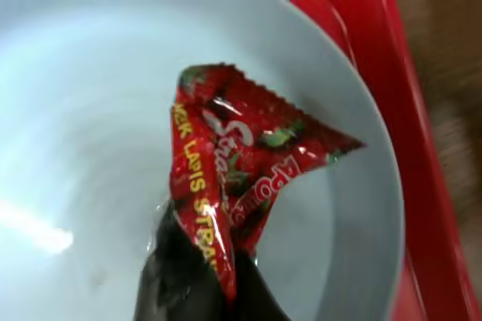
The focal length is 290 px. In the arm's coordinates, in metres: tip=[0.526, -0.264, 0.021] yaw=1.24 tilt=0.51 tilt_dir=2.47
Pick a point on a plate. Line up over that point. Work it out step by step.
Plate: pixel (65, 67)
Going straight down, the gripper lands at: (222, 248)
Gap right in the image ~ -0.057 m
Gap up in the image ~ 0.066 m
Image right, in the arm's axes = (cos(yaw), sin(yaw)) = (cos(1.24), sin(1.24)) = (0.325, 0.946)
Image up, in the arm's axes = (-sin(yaw), cos(yaw)) = (-0.946, 0.325)
Move = gap right * image right + gap up * image up = -0.057 * (0.325, 0.946) + 0.066 * (-0.946, 0.325) = (-0.081, -0.032) m
Target = tip + move = (0.526, -0.264) + (-0.081, -0.032) = (0.445, -0.296) m
Distance to move = sqrt((-0.081)**2 + (-0.032)**2) = 0.087 m
Lined up to begin with (within 0.02 m)? 0.087 >= 0.02, so no
